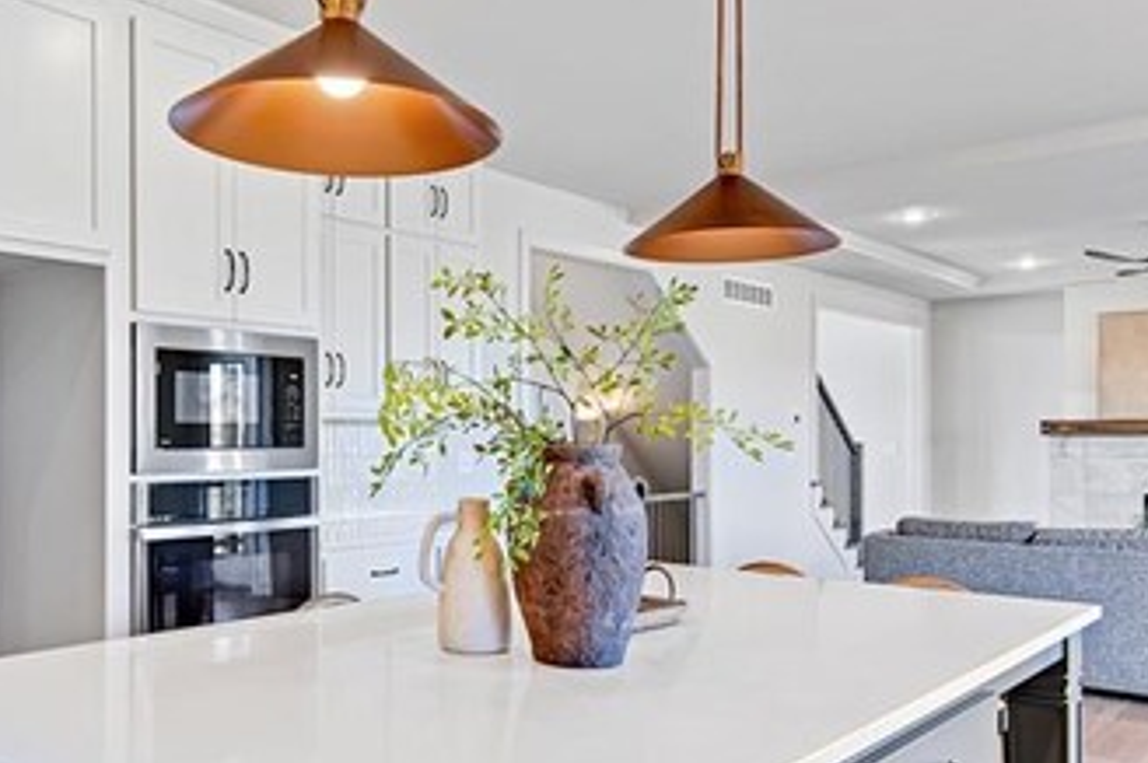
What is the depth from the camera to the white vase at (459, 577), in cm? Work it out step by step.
Edge pixels: (464, 497), (495, 655)
True size across the line of sight ~ 26.7 cm
Size in pixels = sqrt((495 - 464)**2 + (655 - 497)**2) = 161 px
Focal length ~ 1120 px
Distance = focal length * true size / size in pixels = 1120 * 26.7 / 161 = 185.7 cm
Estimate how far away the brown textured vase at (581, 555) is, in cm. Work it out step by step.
Edge pixels: (585, 445), (577, 669)
True size across the line of sight ~ 34.3 cm
Size in pixels = sqrt((585 - 577)**2 + (669 - 445)**2) = 224 px
Distance = focal length * true size / size in pixels = 1120 * 34.3 / 224 = 171.5 cm
